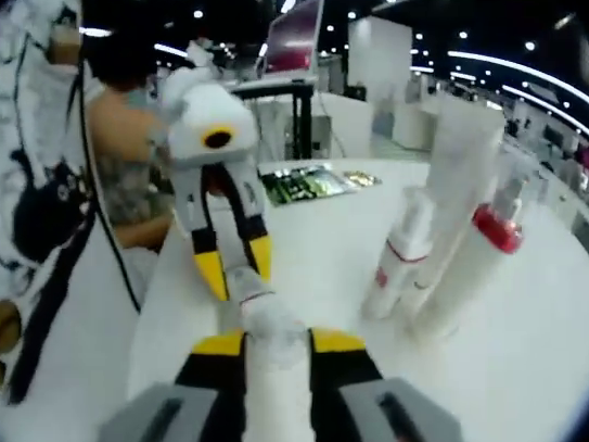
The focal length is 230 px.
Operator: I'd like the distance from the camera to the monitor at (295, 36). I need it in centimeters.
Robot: Roughly 46.9 cm
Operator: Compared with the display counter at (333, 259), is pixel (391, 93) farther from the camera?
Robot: Yes
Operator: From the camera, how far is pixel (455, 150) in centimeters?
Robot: Roughly 12.5 cm
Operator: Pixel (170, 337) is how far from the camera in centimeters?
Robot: Roughly 16.4 cm
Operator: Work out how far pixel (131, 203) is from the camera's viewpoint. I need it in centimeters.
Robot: Roughly 60.1 cm
